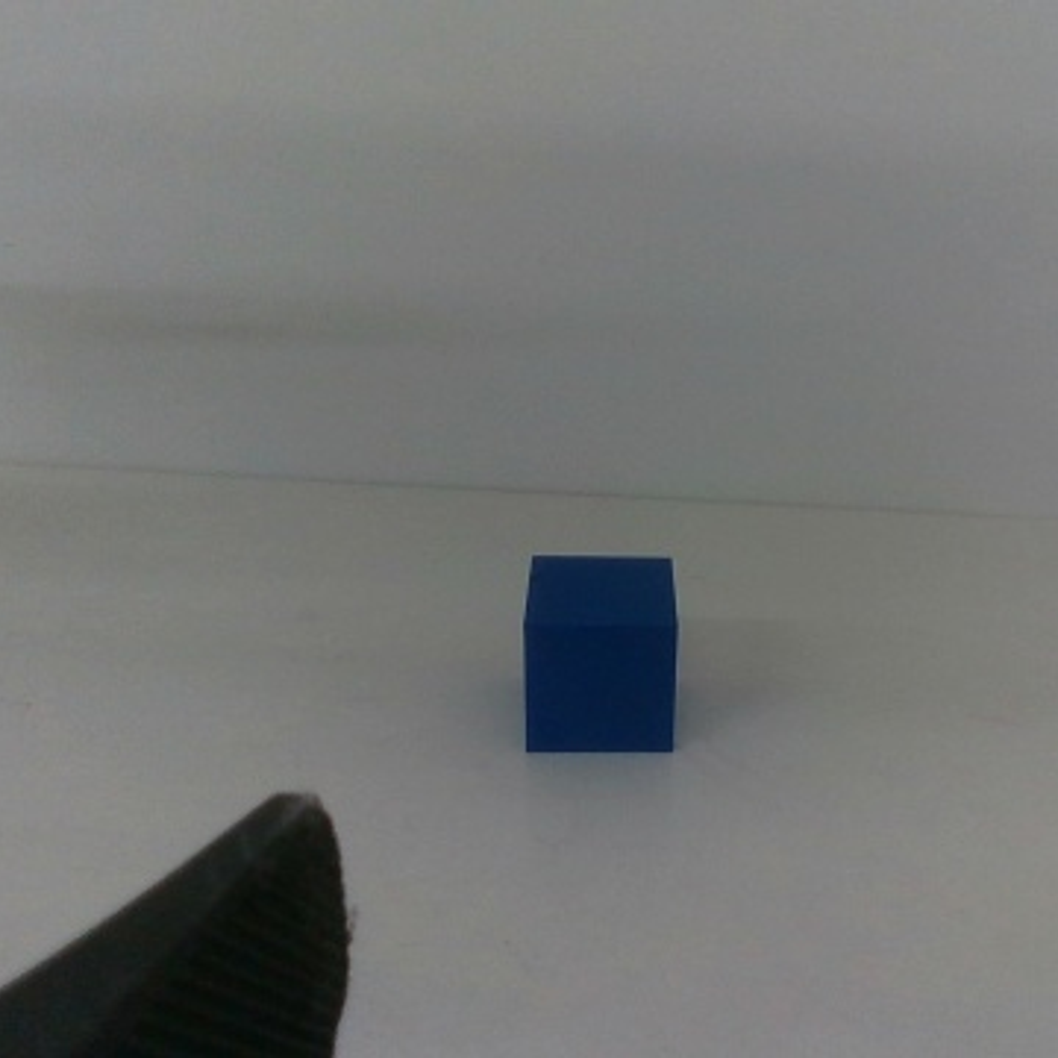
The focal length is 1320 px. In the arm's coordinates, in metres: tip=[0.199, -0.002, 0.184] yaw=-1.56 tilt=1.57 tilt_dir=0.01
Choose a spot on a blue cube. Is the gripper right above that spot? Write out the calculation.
Blue cube: at (598, 653)
Spot straight below the gripper: below the picture
Error right in the picture: about -0.032 m
Error up in the picture: about 0.294 m
Picture right, in the arm's axes = (cos(yaw), sin(yaw)) = (cos(-1.56), sin(-1.56)) = (0.011, -1.000)
Picture up, in the arm's axes = (-sin(yaw), cos(yaw)) = (1.000, 0.011)
Move = error right * picture right + error up * picture up = -0.032 * (0.011, -1.000) + 0.294 * (1.000, 0.011) = (0.294, 0.035) m
Goal = tip + move = (0.199, -0.002) + (0.294, 0.035) = (0.493, 0.033) m
Distance to move = sqrt(0.294^2 + 0.035^2) = 0.296 m
Lined up (within 0.02 m)? 0.296 >= 0.02, so no
